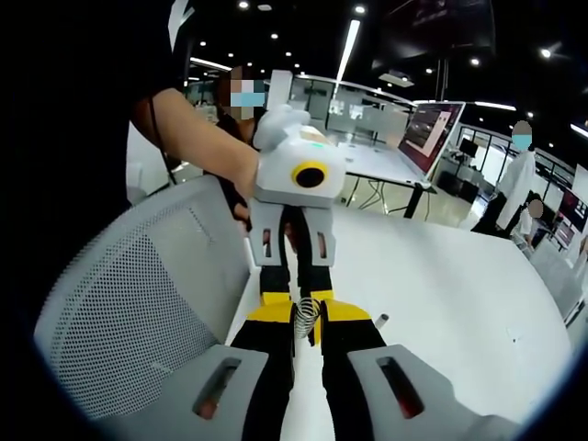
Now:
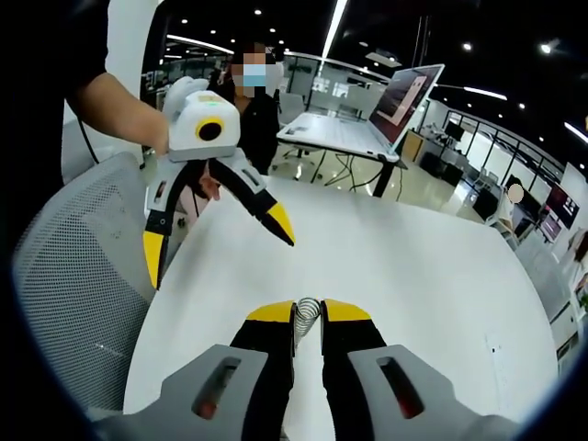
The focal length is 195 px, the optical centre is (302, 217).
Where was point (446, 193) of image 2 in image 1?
[464, 210]
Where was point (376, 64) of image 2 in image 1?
[389, 85]
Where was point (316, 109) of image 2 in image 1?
[333, 132]
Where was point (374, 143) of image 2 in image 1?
[408, 172]
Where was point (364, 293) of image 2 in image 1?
[412, 298]
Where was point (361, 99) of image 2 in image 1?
[376, 121]
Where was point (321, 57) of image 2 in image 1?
[335, 80]
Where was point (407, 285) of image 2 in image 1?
[442, 290]
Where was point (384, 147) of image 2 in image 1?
[418, 176]
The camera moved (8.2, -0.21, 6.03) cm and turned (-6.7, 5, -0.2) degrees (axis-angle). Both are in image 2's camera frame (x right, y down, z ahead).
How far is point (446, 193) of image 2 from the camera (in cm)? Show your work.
Same point in image 1: (464, 210)
Lens distortion: too large to triangulate
Depth ≈ 333.3 cm
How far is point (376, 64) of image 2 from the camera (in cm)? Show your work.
Same point in image 1: (389, 85)
Lens distortion: too large to triangulate
Depth ≈ 384.4 cm
